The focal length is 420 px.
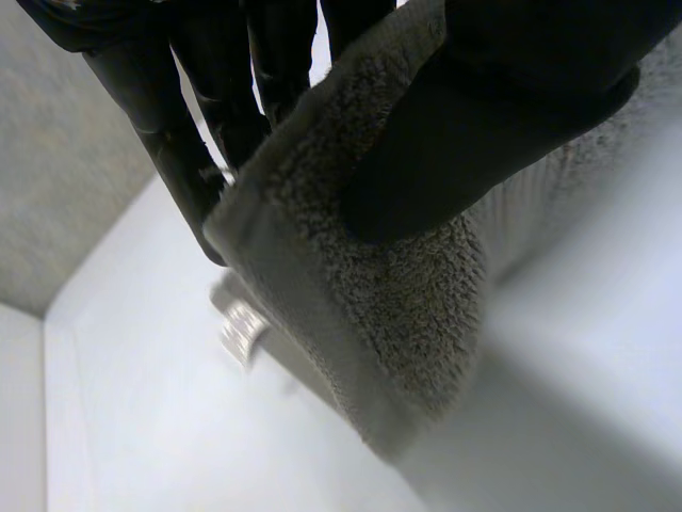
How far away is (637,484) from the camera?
0.145m

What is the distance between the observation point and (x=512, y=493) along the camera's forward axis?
166 millimetres

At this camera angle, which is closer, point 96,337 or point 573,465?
point 573,465

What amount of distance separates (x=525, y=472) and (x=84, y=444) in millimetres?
402

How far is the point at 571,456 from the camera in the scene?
160 mm

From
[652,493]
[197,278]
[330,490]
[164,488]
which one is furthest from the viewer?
[197,278]

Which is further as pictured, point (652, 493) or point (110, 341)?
point (110, 341)

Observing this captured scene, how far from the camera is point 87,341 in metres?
0.514

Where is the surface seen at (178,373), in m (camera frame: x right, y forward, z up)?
(-0.140, 0.356, -0.098)

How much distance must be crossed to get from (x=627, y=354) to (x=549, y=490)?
6.2 cm

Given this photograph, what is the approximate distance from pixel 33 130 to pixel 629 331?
0.744 m

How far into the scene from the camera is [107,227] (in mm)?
701

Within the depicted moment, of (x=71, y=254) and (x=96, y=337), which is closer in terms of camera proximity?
(x=96, y=337)

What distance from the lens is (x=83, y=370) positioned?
478mm

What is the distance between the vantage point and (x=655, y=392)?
0.155 m

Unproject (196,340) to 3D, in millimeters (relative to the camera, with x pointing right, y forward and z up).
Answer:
(-127, 364, -71)

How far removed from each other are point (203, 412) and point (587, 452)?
0.254 m

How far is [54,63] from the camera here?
58.9 centimetres

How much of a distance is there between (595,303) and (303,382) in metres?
0.171

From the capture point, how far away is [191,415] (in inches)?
12.53

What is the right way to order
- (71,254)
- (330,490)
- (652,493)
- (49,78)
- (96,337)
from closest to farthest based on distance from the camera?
(652,493) < (330,490) < (96,337) < (49,78) < (71,254)

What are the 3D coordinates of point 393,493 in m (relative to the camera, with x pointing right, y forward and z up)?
(0.024, 0.195, -0.110)

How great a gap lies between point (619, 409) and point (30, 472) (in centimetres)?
50.0
